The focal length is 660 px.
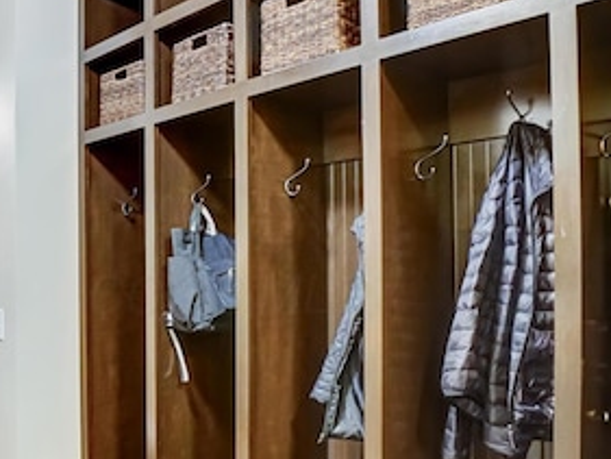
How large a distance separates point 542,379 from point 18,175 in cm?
203

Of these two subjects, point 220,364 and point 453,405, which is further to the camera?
point 220,364

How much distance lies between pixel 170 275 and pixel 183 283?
7cm

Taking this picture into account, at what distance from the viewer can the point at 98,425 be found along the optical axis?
267 centimetres

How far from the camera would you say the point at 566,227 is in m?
1.50

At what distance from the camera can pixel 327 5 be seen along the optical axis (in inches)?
78.2

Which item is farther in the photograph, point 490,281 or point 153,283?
point 153,283

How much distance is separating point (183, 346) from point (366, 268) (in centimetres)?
97

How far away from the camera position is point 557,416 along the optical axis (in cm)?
148

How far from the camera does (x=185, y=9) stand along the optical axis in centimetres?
234

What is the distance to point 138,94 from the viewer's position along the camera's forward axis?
255cm

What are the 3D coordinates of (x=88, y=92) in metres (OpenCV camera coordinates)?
(-0.93, -0.58, 2.77)

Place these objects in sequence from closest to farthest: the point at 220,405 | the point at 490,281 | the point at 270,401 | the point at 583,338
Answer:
the point at 583,338
the point at 490,281
the point at 270,401
the point at 220,405

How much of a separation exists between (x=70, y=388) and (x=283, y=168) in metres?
1.34

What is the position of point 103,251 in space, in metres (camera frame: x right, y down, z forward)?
(-0.87, 0.10, 2.73)

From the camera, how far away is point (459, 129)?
2.10m

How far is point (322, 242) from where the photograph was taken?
2.35 m

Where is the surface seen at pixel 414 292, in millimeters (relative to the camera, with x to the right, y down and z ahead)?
(295, 182, 1873)

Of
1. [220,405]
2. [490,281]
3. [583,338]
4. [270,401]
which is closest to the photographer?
[583,338]

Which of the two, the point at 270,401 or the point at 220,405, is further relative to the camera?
the point at 220,405

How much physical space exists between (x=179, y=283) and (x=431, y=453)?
1.03 meters

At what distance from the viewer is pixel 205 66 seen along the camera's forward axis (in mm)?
2310

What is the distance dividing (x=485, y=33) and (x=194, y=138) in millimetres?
1221
